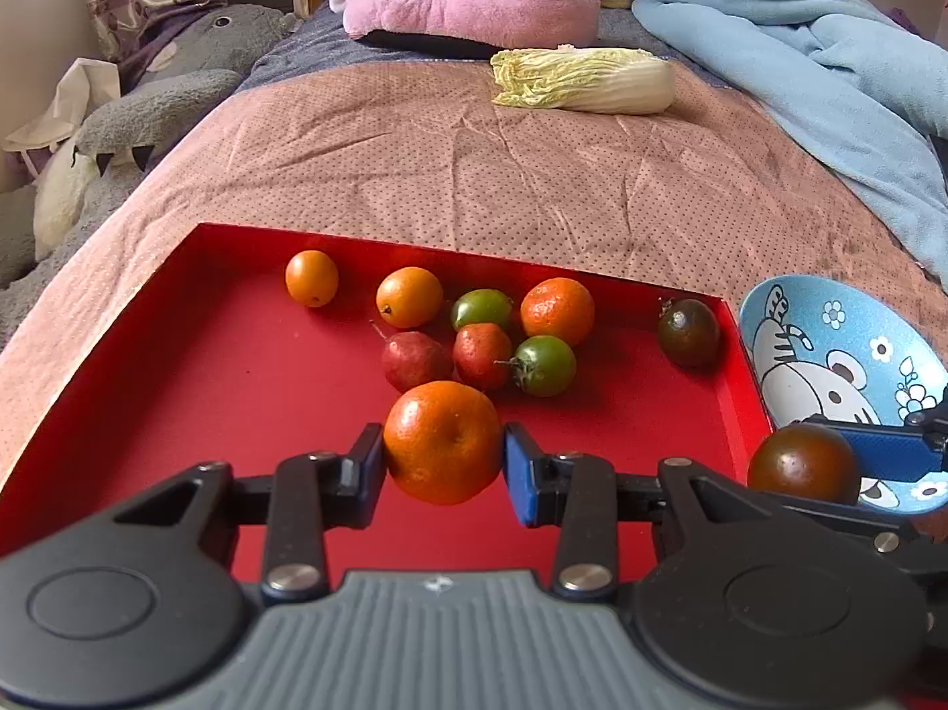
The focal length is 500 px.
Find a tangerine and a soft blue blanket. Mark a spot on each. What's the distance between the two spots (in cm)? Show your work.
Tangerine: at (442, 431), depth ≈ 13.6 cm
Soft blue blanket: at (833, 84), depth ≈ 42.4 cm
Difference across the image ≈ 58.5 cm
Depth difference = 42.4 − 13.6 = 28.8 cm
Distance = √(difference across the image² + depth difference²) = √(58.5² + 28.8²) = 65.2 cm
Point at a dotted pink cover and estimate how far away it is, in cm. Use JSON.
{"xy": [699, 195], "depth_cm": 38.2}
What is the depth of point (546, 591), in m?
0.057
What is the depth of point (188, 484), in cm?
8.8
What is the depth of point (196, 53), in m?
1.016
